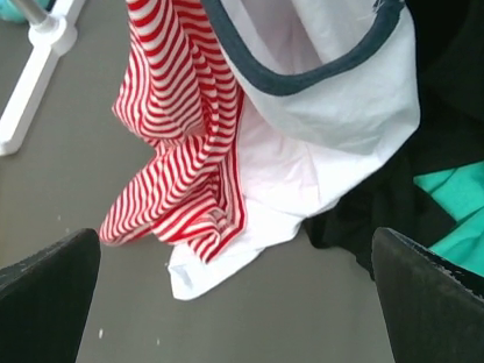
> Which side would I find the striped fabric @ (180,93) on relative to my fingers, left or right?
left
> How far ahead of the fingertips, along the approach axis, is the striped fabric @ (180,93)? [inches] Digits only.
5.8
